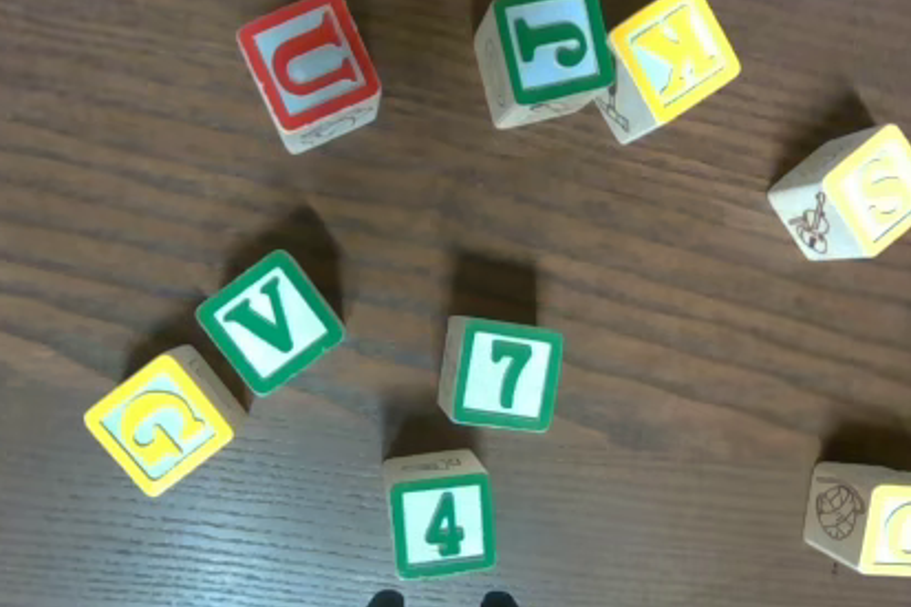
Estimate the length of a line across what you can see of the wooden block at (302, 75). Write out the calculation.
True span ~ 3.1 cm
Opposite edges: (260, 94), (365, 47)
Apparent span = sqrt((365 - 260)**2 + (94 - 47)**2) = 115 px
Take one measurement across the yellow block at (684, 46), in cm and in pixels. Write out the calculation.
True span ~ 3.0 cm
Opposite edges: (631, 80), (717, 27)
Apparent span = sqrt((717 - 631)**2 + (80 - 27)**2) = 101 px
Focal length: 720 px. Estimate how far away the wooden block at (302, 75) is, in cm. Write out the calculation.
Distance from the camera = focal length * true span / apparent span = 720 * 3.1 / 115 = 19.4 cm
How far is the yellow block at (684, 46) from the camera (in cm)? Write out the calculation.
Distance from the camera = focal length * true span / apparent span = 720 * 3.0 / 101 = 21.4 cm
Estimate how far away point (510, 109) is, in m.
0.205
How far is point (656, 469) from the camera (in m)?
0.249
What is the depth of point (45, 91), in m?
0.210
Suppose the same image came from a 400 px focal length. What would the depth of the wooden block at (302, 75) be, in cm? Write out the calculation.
Distance from the camera = focal length * true span / apparent span = 400 * 3.1 / 115 = 10.8 cm
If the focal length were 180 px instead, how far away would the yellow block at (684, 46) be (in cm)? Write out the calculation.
Distance from the camera = focal length * true span / apparent span = 180 * 3.0 / 101 = 5.3 cm
